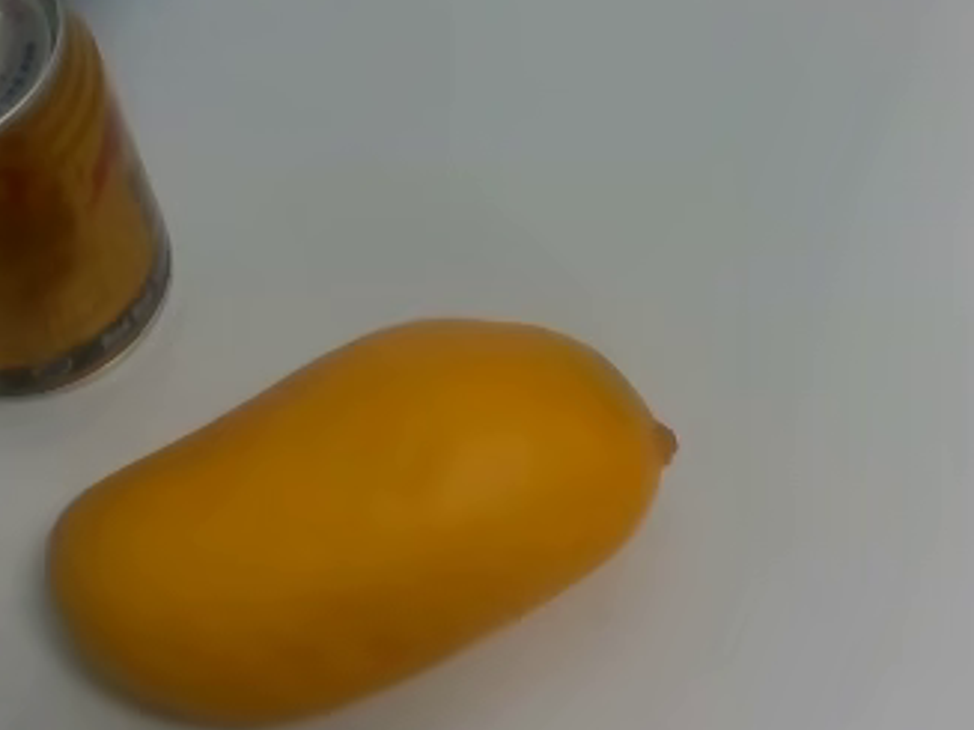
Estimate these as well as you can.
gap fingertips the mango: 9.1 inches
